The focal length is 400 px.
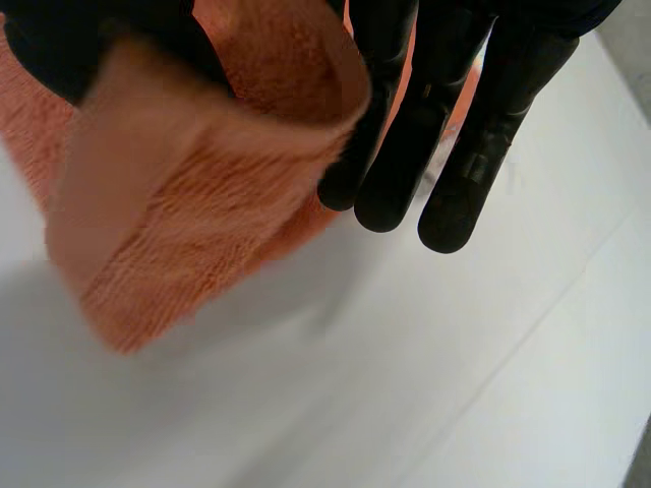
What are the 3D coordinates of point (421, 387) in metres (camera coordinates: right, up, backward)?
(0.057, -0.084, -0.227)

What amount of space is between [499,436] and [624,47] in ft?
1.900

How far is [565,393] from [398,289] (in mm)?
160

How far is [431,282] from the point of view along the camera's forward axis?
0.252m

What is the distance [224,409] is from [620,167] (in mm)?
502

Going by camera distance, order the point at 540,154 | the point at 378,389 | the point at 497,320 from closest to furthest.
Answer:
the point at 378,389 → the point at 497,320 → the point at 540,154

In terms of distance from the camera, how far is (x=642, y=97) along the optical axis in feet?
1.816

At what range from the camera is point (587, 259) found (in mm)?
352

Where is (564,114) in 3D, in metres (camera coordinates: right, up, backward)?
(0.255, 0.133, -0.418)

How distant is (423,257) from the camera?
255 millimetres

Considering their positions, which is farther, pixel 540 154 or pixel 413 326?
pixel 540 154

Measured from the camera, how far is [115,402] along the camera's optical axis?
0.156 m

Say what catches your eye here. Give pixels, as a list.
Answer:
- towel (194, 203)

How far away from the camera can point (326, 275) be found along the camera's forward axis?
0.712ft

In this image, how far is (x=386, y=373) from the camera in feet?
0.716

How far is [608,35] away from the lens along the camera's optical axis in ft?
1.817

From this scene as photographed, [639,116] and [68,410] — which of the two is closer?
[68,410]

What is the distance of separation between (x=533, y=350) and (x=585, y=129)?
0.940 feet
